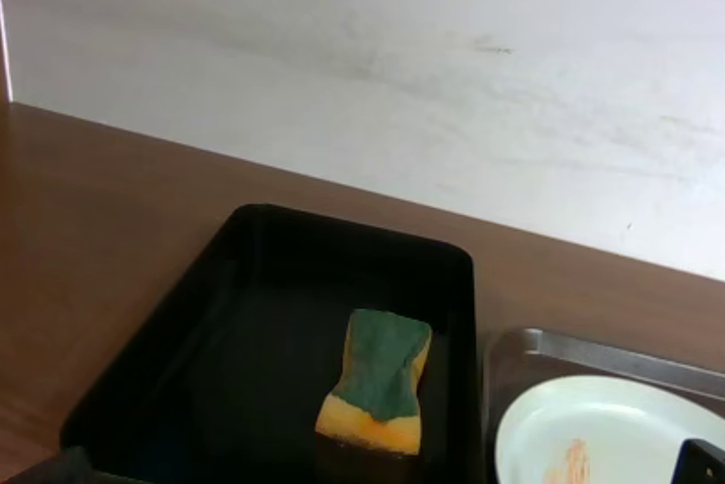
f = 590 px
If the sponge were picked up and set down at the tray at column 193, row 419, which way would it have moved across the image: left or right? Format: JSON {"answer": "left"}
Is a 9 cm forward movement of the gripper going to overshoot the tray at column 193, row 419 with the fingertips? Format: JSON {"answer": false}
